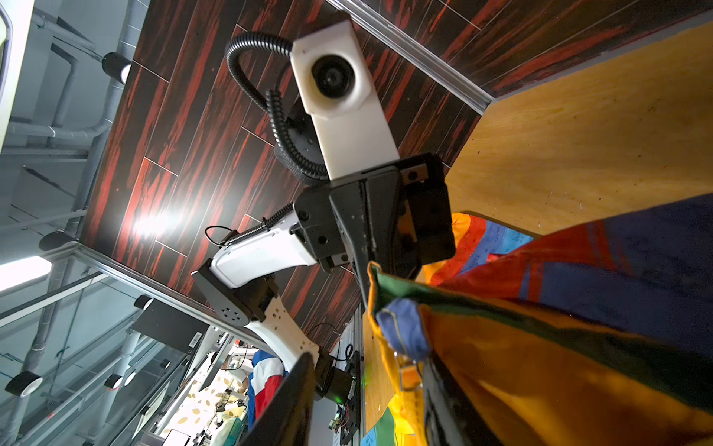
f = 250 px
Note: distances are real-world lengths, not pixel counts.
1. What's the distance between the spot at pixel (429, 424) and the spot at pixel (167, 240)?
96.5cm
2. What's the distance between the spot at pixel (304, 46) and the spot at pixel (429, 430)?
15.1cm
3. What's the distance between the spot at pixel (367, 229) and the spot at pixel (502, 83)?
67.7cm
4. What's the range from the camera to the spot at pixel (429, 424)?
7.7cm
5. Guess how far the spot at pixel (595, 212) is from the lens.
26.3cm
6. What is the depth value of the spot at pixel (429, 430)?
7.6cm
